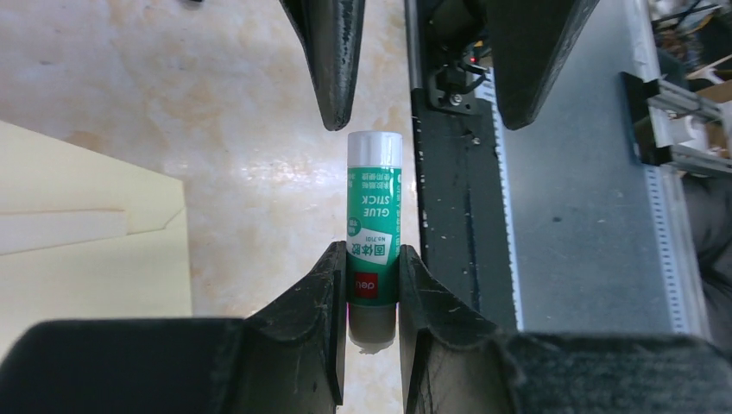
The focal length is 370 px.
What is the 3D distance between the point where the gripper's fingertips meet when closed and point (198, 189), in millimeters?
191

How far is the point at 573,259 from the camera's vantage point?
0.485 m

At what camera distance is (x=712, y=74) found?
104.29 inches

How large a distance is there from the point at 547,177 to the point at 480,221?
145 mm

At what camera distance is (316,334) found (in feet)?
0.234

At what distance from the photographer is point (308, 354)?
64 millimetres

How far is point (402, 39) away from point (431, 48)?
0.111 feet

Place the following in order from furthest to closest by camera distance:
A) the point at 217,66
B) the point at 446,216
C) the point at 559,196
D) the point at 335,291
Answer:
the point at 559,196 → the point at 446,216 → the point at 217,66 → the point at 335,291

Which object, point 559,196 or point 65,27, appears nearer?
point 65,27

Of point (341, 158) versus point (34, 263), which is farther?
point (341, 158)

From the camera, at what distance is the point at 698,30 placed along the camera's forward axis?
2.892 metres

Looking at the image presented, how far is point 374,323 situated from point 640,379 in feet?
0.339

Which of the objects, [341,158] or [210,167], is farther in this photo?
[341,158]

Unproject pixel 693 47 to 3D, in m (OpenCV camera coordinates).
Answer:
(2.506, -1.242, 2.877)

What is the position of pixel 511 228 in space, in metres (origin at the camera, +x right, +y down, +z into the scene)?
(0.164, 0.026, 0.437)

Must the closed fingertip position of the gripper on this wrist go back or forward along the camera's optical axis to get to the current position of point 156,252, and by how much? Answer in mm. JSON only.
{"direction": "forward", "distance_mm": 112}

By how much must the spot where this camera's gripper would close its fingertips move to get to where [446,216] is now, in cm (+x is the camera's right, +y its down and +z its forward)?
(7.9, -1.0, 24.7)

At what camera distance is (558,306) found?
453 millimetres

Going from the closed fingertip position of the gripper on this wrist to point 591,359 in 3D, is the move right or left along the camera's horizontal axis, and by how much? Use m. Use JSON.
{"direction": "right", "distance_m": 0.019}

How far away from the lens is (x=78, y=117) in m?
0.253

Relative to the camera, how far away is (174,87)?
28.8 cm

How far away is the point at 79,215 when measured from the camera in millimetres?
243

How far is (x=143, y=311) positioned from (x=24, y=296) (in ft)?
0.210

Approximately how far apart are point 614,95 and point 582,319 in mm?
388

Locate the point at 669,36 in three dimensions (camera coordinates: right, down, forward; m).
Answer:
(2.104, -1.207, 2.609)

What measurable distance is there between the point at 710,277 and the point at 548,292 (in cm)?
58.8

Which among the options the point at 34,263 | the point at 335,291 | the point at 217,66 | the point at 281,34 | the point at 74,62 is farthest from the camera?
the point at 281,34
